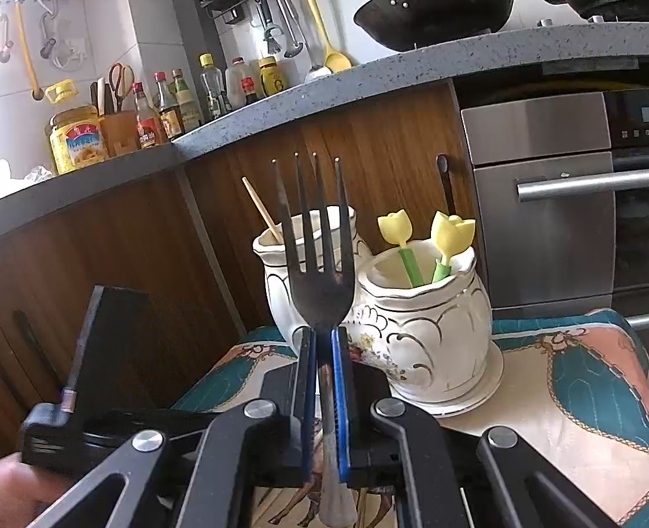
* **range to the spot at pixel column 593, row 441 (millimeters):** 162
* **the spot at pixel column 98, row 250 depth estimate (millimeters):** 438
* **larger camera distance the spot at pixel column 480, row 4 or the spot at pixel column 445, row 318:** spot at pixel column 480, row 4
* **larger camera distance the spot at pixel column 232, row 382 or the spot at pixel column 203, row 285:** spot at pixel column 203, row 285
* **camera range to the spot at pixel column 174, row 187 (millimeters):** 582
